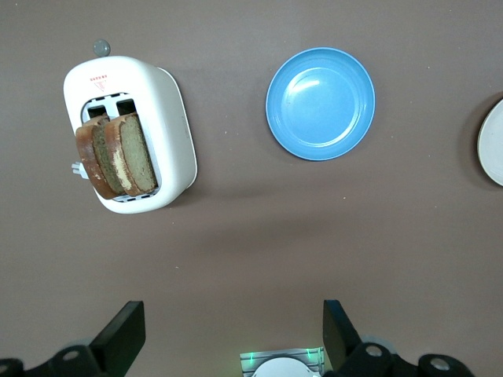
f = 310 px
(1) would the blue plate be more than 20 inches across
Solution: Nope.
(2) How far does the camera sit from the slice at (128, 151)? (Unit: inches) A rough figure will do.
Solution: 15
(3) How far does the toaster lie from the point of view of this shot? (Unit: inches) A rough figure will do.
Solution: 16
